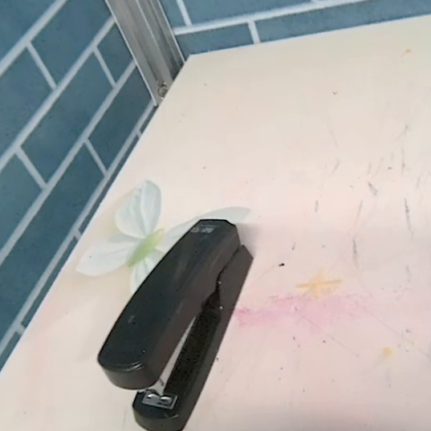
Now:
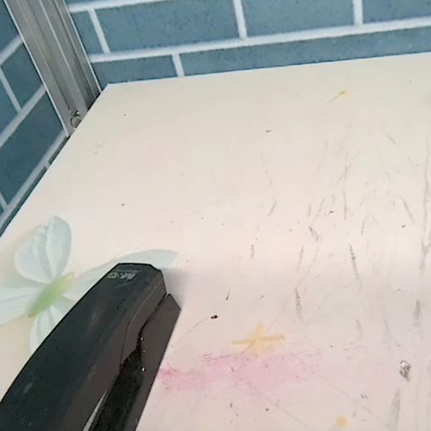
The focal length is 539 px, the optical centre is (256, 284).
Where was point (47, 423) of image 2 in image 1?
[146, 345]
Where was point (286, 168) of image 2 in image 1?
[350, 128]
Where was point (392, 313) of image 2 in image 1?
out of view
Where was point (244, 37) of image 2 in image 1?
[315, 0]
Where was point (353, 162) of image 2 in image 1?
[412, 120]
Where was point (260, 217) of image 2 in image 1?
[324, 175]
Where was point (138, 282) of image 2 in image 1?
[216, 235]
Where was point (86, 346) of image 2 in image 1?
[175, 287]
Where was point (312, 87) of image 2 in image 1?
[378, 48]
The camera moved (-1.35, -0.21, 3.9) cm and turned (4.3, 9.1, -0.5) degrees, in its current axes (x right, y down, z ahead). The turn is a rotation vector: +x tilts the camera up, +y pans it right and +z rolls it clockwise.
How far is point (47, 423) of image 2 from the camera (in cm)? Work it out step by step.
In image 1: (146, 345)
Lens distortion: small, but non-square pixels can throw off triangulation
Depth by eye ~ 18.4 cm
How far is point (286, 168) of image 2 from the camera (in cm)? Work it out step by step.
In image 1: (350, 128)
Lens distortion: small, but non-square pixels can throw off triangulation
Depth by eye ~ 33.2 cm
